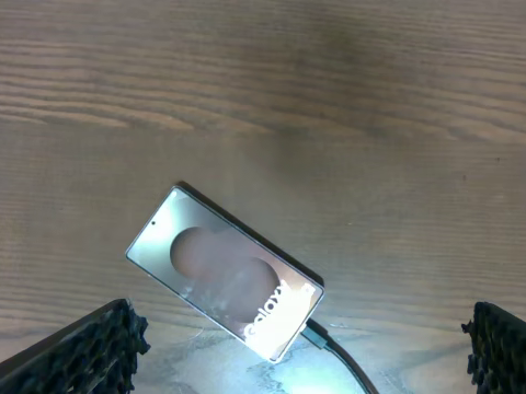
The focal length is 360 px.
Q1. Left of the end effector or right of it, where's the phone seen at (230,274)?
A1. left

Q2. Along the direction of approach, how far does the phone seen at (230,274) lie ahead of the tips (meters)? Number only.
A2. 0.177

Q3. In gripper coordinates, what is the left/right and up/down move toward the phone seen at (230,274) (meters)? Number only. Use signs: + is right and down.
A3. (-0.071, 0.123)

